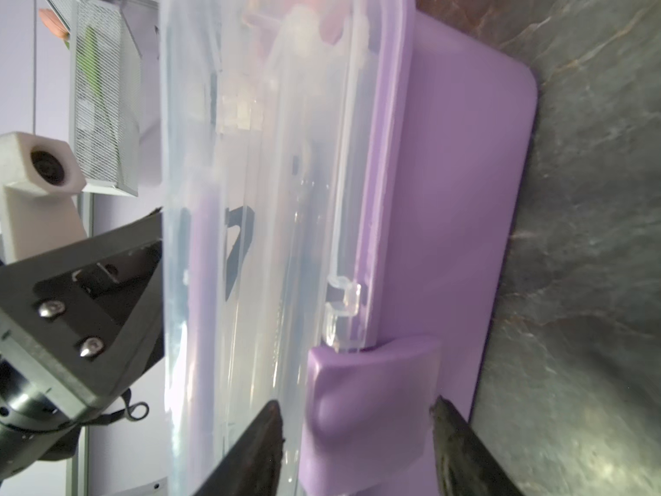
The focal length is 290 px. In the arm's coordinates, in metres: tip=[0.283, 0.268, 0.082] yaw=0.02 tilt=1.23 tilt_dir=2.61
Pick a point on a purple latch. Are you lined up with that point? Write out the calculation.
Purple latch: pixel (365, 374)
Going straight down, the gripper lands at: (360, 419)
Offset right in the picture ≈ 0.007 m
Offset up in the picture ≈ 0.016 m
Picture right, in the arm's axes = (cos(yaw), sin(yaw)) = (cos(0.02), sin(0.02)) = (1.000, 0.020)
Picture up, in the arm's axes = (-sin(yaw), cos(yaw)) = (-0.020, 1.000)
Move = offset right · picture right + offset up · picture up = 0.007 · (1.000, 0.020) + 0.016 · (-0.020, 1.000) = (0.007, 0.016) m
New position = tip + move = (0.283, 0.268) + (0.007, 0.016) = (0.290, 0.284) m
Distance to move = √(0.007² + 0.016²) = 0.017 m
Lined up (within 0.02 m)? 0.017 < 0.02, so yes
